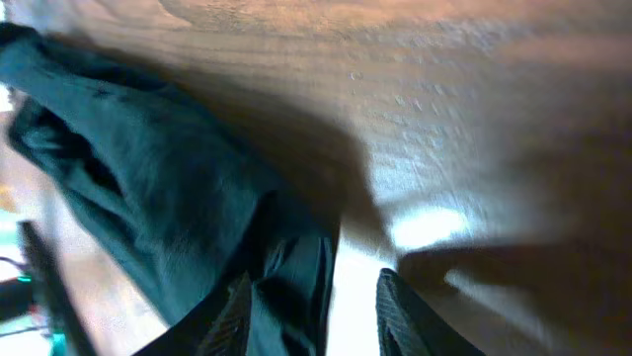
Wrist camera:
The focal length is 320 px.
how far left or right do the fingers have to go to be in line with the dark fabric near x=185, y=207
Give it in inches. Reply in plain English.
Close to 1.4in to the left.

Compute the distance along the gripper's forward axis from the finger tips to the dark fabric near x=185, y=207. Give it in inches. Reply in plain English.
The dark fabric near x=185, y=207 is 0.3in ahead.

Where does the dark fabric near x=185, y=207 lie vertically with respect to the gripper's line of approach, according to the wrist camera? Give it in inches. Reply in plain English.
Target offset 1.0in up.

